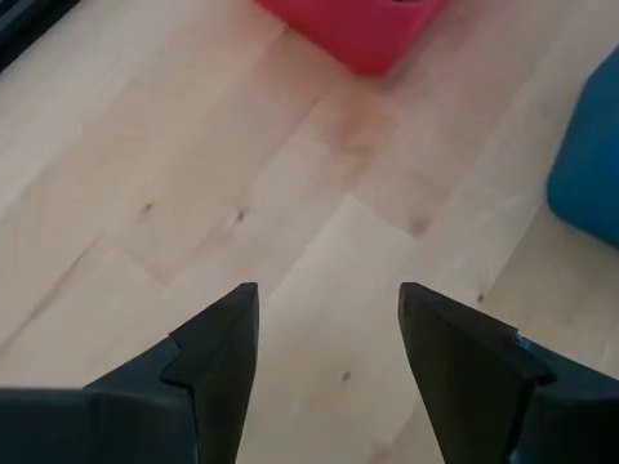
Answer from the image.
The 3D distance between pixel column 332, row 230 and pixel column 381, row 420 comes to 102mm.
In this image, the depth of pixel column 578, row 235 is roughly 245mm.
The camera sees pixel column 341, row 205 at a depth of 238mm.
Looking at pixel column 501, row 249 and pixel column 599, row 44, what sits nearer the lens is pixel column 501, row 249.
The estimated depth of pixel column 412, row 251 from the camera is 234mm.
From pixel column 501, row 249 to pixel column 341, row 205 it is 94mm.
